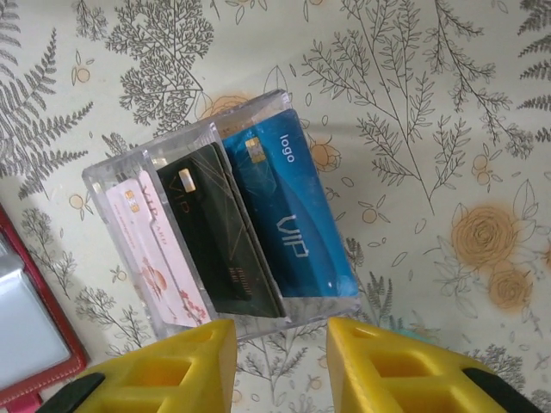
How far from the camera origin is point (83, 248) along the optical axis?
0.204 m

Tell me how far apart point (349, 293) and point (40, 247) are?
185mm

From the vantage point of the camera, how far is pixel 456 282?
22.0 cm

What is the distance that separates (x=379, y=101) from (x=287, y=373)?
0.604 feet

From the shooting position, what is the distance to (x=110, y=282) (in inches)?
8.18

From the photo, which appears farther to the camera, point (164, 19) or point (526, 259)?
point (526, 259)

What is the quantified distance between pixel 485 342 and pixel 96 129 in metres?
0.286

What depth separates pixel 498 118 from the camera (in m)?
0.206

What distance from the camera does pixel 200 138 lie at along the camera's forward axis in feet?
0.484

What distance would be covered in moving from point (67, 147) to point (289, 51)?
14.2 centimetres

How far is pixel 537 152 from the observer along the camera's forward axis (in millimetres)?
210

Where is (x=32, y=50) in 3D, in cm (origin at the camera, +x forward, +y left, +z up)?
(18.7, 13.9, 8.8)

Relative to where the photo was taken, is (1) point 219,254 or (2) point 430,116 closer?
(1) point 219,254

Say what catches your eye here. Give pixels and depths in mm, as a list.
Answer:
- blue card [289,215]: 152 mm

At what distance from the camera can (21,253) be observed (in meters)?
0.200

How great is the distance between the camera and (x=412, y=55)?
19.8 centimetres

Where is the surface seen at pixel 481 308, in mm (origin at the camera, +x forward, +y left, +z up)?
(223, -137, -69)

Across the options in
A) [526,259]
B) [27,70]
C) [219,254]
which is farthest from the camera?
[526,259]
